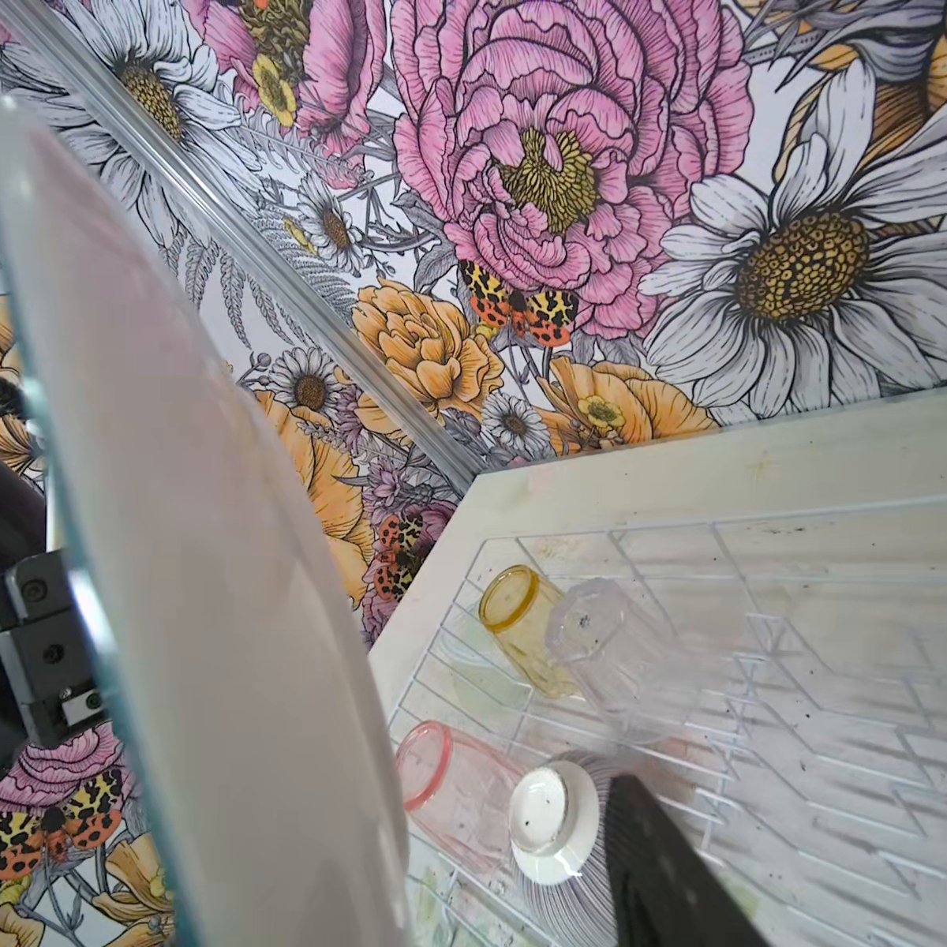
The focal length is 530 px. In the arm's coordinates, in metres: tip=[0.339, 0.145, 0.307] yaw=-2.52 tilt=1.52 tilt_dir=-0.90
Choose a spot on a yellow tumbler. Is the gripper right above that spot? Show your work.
Yellow tumbler: at (513, 624)
Where the gripper would land: below the image
Gap right in the image ≈ -0.107 m
Gap up in the image ≈ 0.268 m
Image right, in the arm's axes = (cos(yaw), sin(yaw)) = (cos(-2.52), sin(-2.52)) = (-0.813, -0.582)
Image up, in the arm's axes = (-sin(yaw), cos(yaw)) = (0.582, -0.813)
Move = gap right × image right + gap up × image up = -0.107 × (-0.813, -0.582) + 0.268 × (0.582, -0.813) = (0.243, -0.156) m
Target = tip + move = (0.339, 0.145) + (0.243, -0.156) = (0.582, -0.011) m
Length of the move = √(0.243² + (-0.156)²) = 0.289 m
Lined up (within 0.02 m)? 0.289 ≥ 0.02, so no
